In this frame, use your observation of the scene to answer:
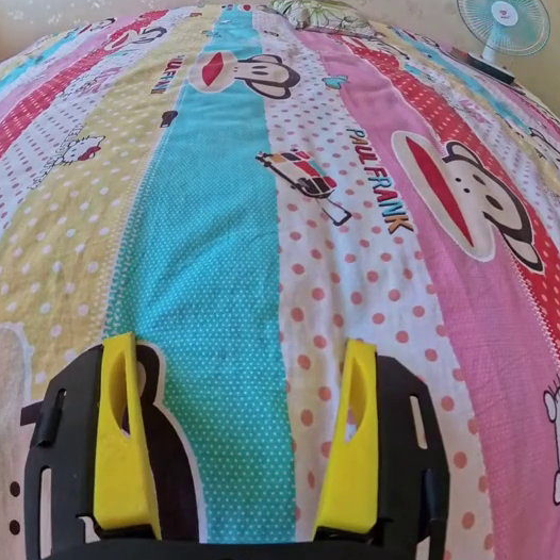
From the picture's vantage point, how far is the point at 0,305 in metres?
0.153

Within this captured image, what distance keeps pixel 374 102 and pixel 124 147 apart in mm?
355

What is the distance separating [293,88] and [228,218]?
0.318m

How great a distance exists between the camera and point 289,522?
4.13 inches

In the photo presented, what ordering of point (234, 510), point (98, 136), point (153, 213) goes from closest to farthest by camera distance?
point (234, 510)
point (153, 213)
point (98, 136)

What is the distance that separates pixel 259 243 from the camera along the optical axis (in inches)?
8.29

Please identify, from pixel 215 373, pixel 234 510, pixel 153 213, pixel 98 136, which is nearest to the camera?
pixel 234 510

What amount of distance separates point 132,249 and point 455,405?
227mm

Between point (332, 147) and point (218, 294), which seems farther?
point (332, 147)

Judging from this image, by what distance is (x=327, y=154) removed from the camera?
0.301m

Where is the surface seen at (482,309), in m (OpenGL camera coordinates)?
(0.149, -0.014, -0.195)

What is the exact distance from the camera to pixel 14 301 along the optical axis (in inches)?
6.14

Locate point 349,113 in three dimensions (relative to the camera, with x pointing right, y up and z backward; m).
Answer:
(0.097, 0.227, -0.379)

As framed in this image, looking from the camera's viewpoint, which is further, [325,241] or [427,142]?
[427,142]

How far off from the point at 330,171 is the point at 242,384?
0.218 metres

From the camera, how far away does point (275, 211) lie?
0.234 metres

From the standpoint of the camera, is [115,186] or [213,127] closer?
[115,186]

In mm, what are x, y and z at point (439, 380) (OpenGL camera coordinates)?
(94, -54, -155)

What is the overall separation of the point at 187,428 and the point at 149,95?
0.443 metres

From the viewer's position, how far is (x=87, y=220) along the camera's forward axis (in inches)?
8.16

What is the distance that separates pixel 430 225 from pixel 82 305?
0.901ft

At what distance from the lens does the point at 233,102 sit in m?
0.365

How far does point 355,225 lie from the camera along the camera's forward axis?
235mm
